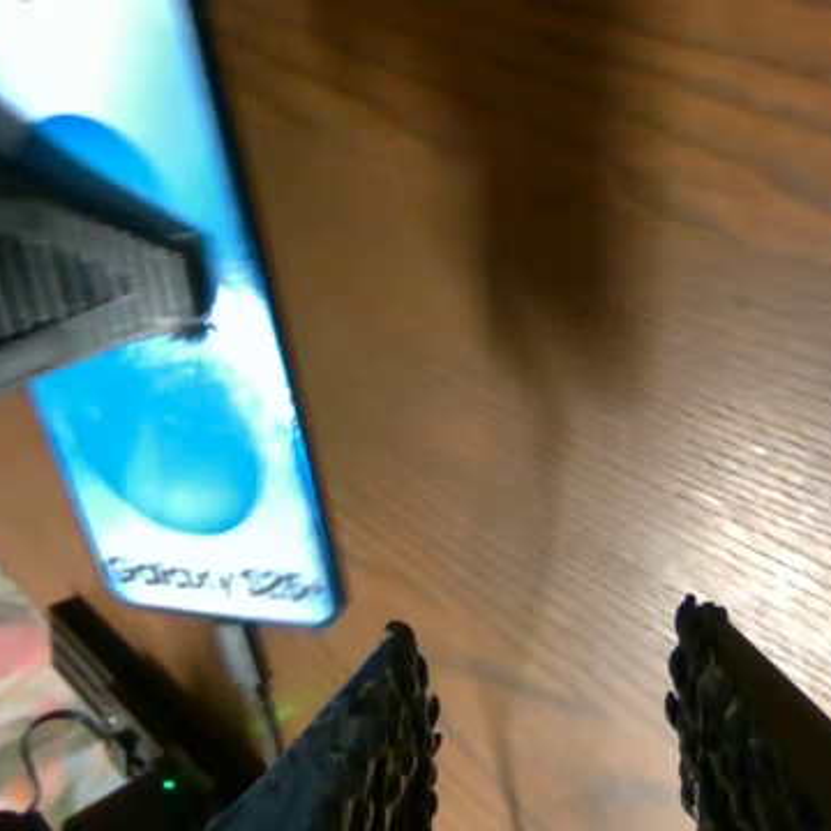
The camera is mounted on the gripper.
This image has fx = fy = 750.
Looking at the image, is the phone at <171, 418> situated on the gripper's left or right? In the photo, the phone at <171, 418> is found to the left of the gripper.
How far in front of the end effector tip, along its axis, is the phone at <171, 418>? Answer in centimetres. The axial distance from the jaws to the phone at <171, 418> is 8.8 centimeters.
